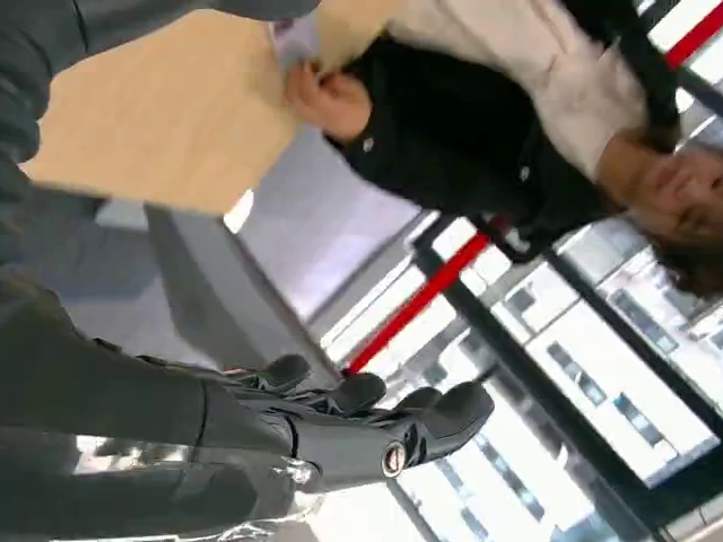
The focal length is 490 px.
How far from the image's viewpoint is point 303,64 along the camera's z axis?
1.946 ft

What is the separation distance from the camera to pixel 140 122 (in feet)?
1.695

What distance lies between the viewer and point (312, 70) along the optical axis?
0.611m

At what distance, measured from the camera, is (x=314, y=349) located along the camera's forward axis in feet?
5.119

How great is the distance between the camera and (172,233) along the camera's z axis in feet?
4.938

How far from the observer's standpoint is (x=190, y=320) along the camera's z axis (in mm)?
1444

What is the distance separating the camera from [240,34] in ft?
1.712
